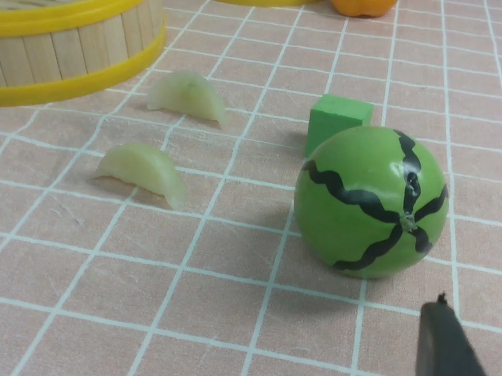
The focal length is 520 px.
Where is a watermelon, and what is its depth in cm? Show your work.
Position in the image: (372, 203)
Endpoints: (302, 167), (440, 236)
Size in pixels = √((440 - 302)² + (236 - 167)²) = 154 px
Actual size ≈ 7.6 cm
Distance from the camera = focal length · actual size / size in pixels = 520 · 7.6 / 154 = 25.7 cm
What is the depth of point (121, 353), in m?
0.24
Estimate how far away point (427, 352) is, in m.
0.09
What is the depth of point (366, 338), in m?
0.26
